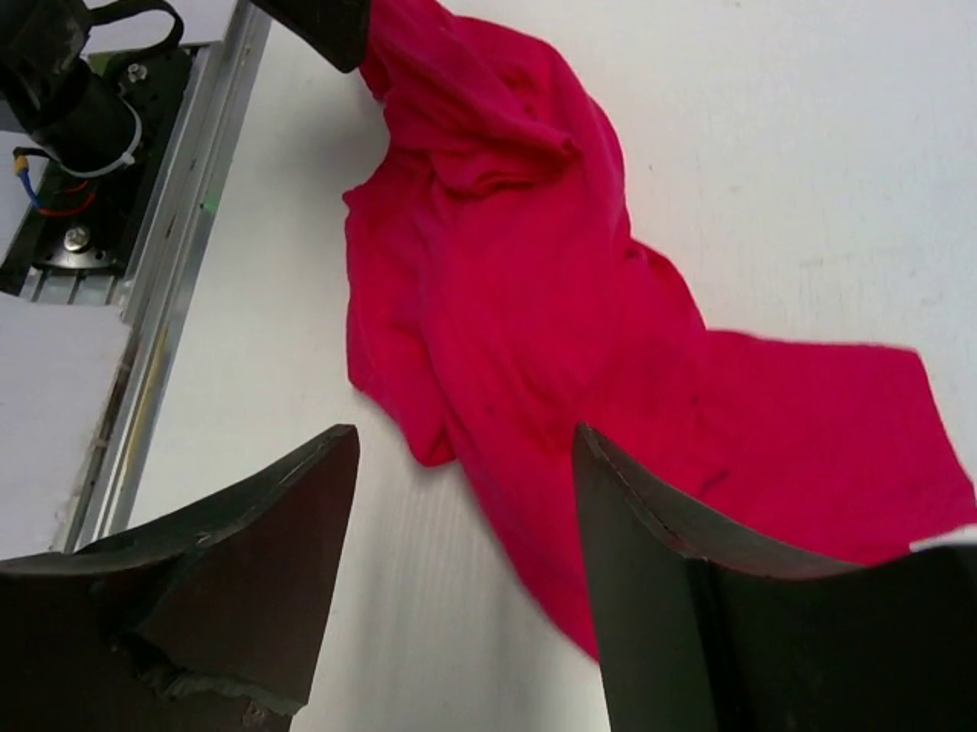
The side of the gripper that the fabric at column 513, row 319 is on is the right.
Looking down the gripper's axis, the fingertips are behind the fabric by 116 millimeters.
